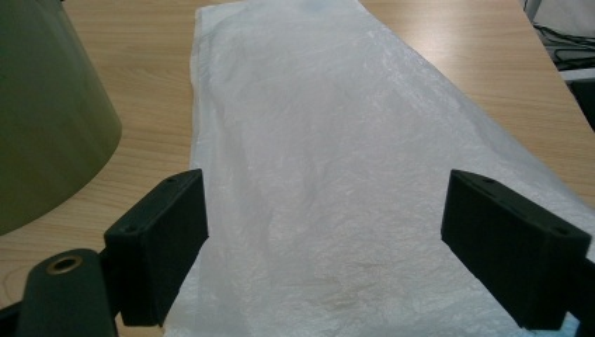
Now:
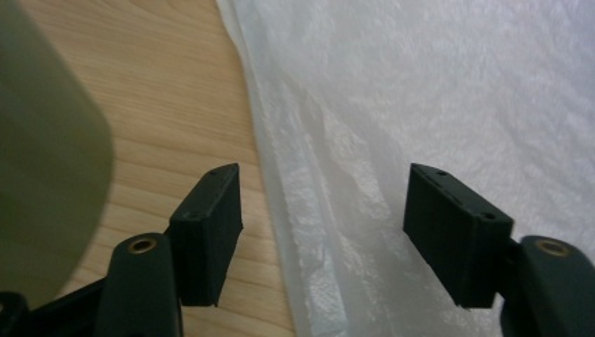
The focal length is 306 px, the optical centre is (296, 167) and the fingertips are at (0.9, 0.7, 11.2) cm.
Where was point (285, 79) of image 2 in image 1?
[213, 98]
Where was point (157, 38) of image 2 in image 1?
[155, 86]
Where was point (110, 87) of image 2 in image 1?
[126, 108]
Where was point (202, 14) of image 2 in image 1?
[182, 75]
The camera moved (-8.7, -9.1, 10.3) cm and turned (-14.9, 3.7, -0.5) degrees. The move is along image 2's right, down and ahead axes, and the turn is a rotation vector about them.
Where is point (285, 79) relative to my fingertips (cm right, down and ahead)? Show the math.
In image 1: (213, 98)
Lens distortion: small
Corrected for the turn = (213, 98) rotated by (14.9, -3.7, 0.5) degrees = (183, 3)
Shift in x = 183 - 285 = -102 px
Pixels from centre = 183 - 296 = -113 px
Depth = (focal length × move right - pixels from centre × move ahead) / shift = (306 × (-8.7) - (-113) × 10.3) / (-102) = (-2662.2 - (-1163.9)) / (-102) = -1498.3 / (-102) = 14.7 cm
Right of the camera = (x - centre x) × depth / focal length = (285 - 296) × 14.7 / 306 = -0.5 cm
Down from the camera = (y - centre y) × depth / focal length = (79 - 167) × 14.7 / 306 = -4.2 cm
From the fingertips = (right, down, depth) - fingertips = (-0.5, -4.2, 14.7) - (0.9, 0.7, 11.2) = (-1.4, -4.9, 3.5) cm
Would the fingertips close on that exact spot? no
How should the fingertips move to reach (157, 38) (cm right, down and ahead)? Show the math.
In image 1: (155, 86)
Lens distortion: small
Corrected for the turn = (155, 86) rotated by (14.9, -3.7, 0.5) degrees = (113, -14)
Shift in y = -14 - 38 = -52 px
Pixels from centre = -14 - 167 = -181 px
Depth = (focal length × move down - pixels from centre × move ahead) / shift = (306 × (-9.1) - (-181) × 10.3) / (-52) = (-2784.6 - (-1864.3)) / (-52) = -920.3 / (-52) = 17.7 cm
Right of the camera = (x - centre x) × depth / focal length = (157 - 296) × 17.7 / 306 = -8.0 cm
Down from the camera = (y - centre y) × depth / focal length = (38 - 167) × 17.7 / 306 = -7.5 cm
From the fingertips = (right, down, depth) - fingertips = (-8.0, -7.5, 17.7) - (0.9, 0.7, 11.2) = (-8.9, -8.2, 6.5) cm
Would the fingertips close on that exact spot? no
